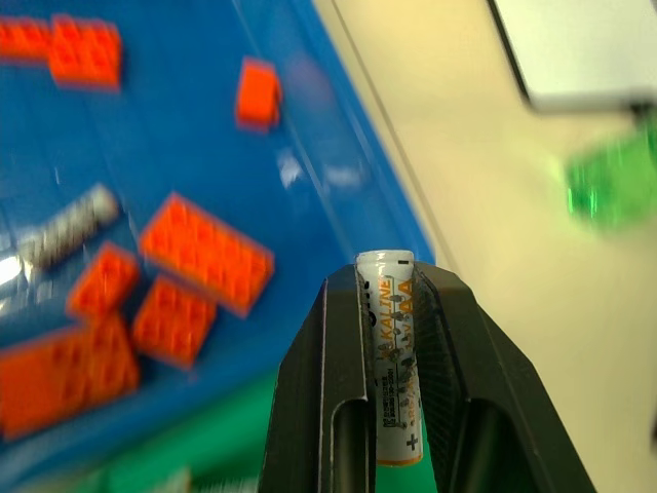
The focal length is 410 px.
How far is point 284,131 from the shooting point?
0.244m

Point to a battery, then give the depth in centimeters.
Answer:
[390, 359], 8.8 centimeters

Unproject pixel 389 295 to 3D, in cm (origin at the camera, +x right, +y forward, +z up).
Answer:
(1.5, 9.0, -1.1)

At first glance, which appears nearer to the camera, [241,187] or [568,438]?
[568,438]

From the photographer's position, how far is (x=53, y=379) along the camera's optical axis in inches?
6.41

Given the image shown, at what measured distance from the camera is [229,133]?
232mm

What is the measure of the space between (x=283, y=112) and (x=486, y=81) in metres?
0.157

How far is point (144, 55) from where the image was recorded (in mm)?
232

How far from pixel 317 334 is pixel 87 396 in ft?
0.467

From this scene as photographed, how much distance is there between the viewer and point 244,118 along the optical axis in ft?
0.765

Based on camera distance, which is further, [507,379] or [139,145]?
[139,145]

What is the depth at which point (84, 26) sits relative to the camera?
0.734 feet

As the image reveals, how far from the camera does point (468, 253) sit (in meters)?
0.249

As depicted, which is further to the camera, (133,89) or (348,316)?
(133,89)

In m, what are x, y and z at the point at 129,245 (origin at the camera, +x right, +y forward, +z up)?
(-0.095, 0.198, 0.000)

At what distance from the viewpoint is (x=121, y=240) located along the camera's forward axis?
19.8 centimetres

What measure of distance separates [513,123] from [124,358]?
0.289 m

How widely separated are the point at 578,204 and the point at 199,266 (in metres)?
0.261
